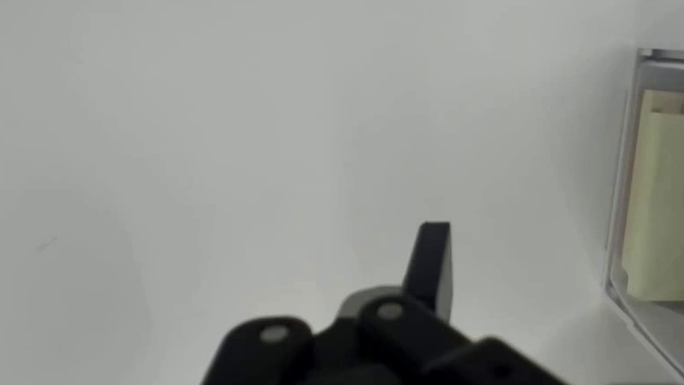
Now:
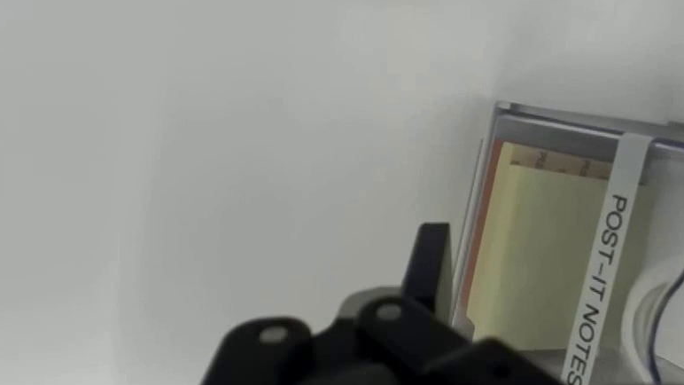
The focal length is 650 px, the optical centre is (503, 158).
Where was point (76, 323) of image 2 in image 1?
hidden
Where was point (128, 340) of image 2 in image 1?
hidden
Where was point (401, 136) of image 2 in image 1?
[546, 100]
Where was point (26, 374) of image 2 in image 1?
hidden
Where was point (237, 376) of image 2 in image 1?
on the gripper
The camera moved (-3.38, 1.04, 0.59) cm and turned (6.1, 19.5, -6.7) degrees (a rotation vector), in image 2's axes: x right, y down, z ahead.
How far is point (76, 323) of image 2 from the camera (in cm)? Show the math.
Match in image 1: hidden, so can't triangulate
Estimated depth: about 22.1 cm
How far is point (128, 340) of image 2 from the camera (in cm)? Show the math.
Match in image 1: hidden, so can't triangulate
Estimated depth: about 23.0 cm
